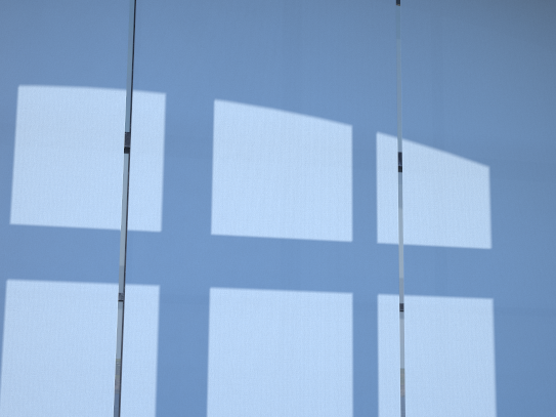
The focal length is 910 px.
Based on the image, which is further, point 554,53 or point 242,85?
point 554,53

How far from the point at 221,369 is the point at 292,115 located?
1277 mm

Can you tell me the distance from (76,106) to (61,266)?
756mm

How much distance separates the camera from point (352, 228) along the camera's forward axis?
4.40 m

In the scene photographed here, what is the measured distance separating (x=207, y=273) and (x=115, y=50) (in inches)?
44.9

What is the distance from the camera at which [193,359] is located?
4.10m

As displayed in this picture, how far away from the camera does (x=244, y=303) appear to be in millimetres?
4204

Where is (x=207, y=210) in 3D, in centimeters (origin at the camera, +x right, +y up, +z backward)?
(-33, -1, -426)

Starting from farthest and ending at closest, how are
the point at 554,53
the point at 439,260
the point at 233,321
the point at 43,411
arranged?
the point at 554,53 → the point at 439,260 → the point at 233,321 → the point at 43,411

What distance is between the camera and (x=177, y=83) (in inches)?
172

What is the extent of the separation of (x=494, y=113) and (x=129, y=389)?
2.30 meters

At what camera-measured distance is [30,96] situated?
13.7 feet

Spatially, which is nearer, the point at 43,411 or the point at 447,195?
the point at 43,411

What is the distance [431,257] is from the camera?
4.46m

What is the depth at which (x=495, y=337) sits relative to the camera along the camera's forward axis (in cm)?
444

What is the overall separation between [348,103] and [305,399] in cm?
146

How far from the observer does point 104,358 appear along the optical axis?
4.01 meters

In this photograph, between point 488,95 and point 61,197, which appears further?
point 488,95

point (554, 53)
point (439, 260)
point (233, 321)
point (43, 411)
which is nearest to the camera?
point (43, 411)

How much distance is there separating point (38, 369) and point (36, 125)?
1.11m

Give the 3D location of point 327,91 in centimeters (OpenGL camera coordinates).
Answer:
(24, 57, -452)

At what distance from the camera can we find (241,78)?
4.43m

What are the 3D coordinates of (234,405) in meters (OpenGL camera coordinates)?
(-0.20, -0.90, -4.10)
